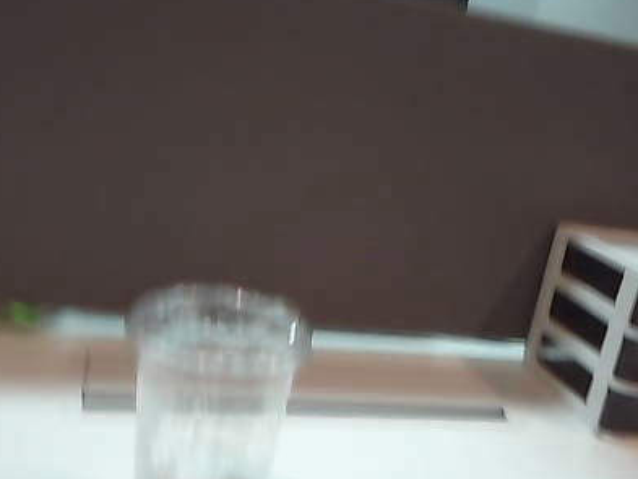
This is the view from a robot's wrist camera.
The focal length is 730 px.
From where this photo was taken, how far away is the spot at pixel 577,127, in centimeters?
71.7
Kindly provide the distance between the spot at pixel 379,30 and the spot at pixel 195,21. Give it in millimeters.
158
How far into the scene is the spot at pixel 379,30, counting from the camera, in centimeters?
65.3
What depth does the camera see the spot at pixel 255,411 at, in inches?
14.6
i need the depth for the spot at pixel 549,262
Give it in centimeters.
76.1
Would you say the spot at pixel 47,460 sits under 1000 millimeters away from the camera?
Yep.
